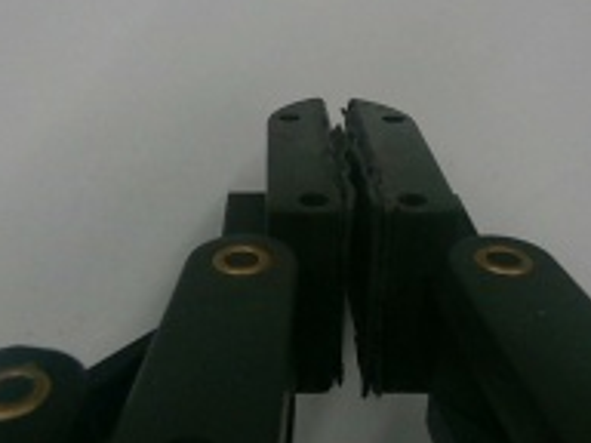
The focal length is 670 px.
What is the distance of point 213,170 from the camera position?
12.1cm

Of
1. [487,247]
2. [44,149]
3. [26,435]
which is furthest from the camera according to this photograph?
[44,149]

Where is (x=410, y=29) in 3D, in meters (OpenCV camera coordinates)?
(0.023, -0.039, 0.134)

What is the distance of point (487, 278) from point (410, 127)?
32 millimetres

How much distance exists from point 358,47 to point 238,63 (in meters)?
0.02

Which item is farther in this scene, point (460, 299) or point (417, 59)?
point (417, 59)

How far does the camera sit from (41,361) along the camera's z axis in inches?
2.58

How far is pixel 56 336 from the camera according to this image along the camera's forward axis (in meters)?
0.11

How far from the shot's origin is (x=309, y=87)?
129 millimetres

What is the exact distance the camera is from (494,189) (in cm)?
11.9

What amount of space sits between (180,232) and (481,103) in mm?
62

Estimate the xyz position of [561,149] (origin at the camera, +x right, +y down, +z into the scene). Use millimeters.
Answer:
(49, -13, 123)

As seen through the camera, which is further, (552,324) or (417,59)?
(417,59)

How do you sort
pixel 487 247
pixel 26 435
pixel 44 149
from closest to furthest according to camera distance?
pixel 26 435, pixel 487 247, pixel 44 149

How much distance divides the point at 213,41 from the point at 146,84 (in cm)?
1.6

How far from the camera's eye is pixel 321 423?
0.10 meters

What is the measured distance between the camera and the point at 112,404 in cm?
6.8

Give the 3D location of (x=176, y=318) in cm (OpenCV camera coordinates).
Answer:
(-1.2, 1.0, 6.8)

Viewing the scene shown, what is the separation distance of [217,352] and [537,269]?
1.45 inches

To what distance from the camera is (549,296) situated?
0.07 m

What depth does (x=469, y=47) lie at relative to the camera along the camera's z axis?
0.434ft

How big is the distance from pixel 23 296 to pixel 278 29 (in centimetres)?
7.0

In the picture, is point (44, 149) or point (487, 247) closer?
point (487, 247)
